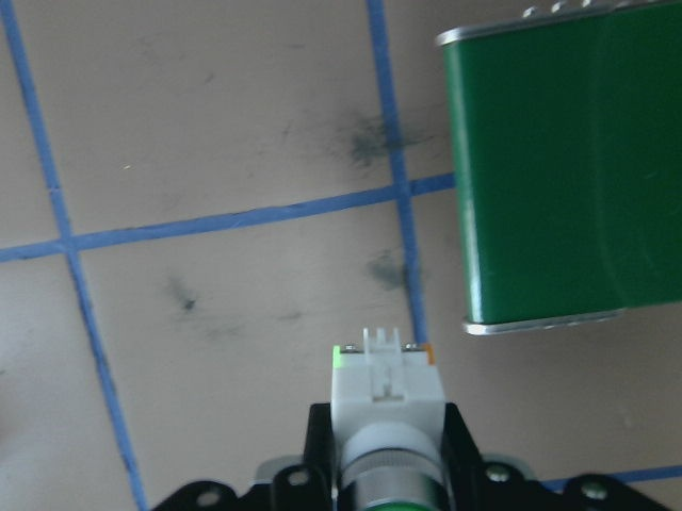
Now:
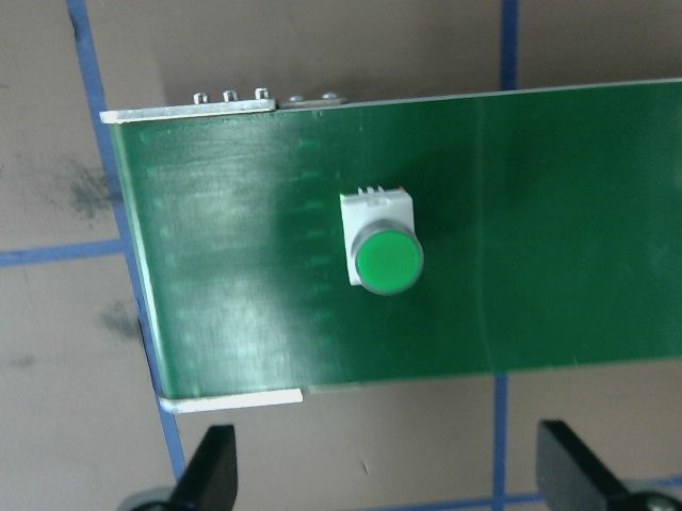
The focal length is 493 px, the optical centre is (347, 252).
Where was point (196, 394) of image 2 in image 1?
[512, 318]
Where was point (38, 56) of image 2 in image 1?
[332, 13]
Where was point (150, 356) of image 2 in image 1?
[413, 305]
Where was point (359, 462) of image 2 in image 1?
[620, 419]
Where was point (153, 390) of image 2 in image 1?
[413, 341]
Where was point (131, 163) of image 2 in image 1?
[473, 80]
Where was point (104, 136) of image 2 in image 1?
[386, 86]
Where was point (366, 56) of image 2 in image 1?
out of view
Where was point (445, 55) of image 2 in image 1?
out of view
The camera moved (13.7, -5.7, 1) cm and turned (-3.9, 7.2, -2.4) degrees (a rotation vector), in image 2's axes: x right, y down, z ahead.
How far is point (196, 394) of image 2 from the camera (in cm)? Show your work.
Match in image 1: (512, 318)
Lens distortion: small
With the camera's turn undone = (512, 318) rotated by (3.9, -7.2, 2.4) degrees = (443, 288)
Disparity in x = 443 - 196 = 247 px
Pixels from centre = 443 - 347 = 96 px
Depth = (focal length × move right - pixels from centre × move ahead) / disparity = (493 × 13.7 - 96 × 1) / 247 = (6754.1 - 96) / 247 = 6658.1 / 247 = 27.0 cm
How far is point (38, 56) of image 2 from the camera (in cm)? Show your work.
Match in image 1: (332, 13)
Lens distortion: small
With the camera's turn undone = (332, 13) rotated by (3.9, -7.2, 2.4) degrees = (279, -35)
Disparity in x = 279 - 38 = 241 px
Pixels from centre = 279 - 347 = -68 px
Depth = (focal length × move right - pixels from centre × move ahead) / disparity = (493 × 13.7 - (-68) × 1) / 241 = (6754.1 - (-68)) / 241 = 6822.1 / 241 = 28.3 cm
